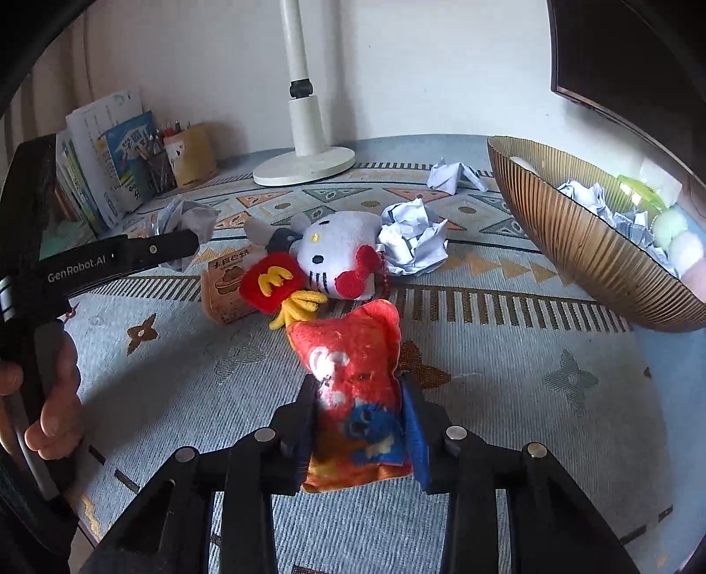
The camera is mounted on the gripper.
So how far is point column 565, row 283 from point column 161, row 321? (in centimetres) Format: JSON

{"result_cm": 32.0}

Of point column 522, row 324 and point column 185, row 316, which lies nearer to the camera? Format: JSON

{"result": "point column 522, row 324"}

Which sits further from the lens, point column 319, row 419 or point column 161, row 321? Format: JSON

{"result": "point column 161, row 321"}

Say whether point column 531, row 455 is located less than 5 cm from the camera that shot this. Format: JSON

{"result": false}

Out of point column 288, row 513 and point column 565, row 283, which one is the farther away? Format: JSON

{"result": "point column 565, row 283"}

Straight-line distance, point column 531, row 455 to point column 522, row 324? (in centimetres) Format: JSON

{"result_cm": 10.5}

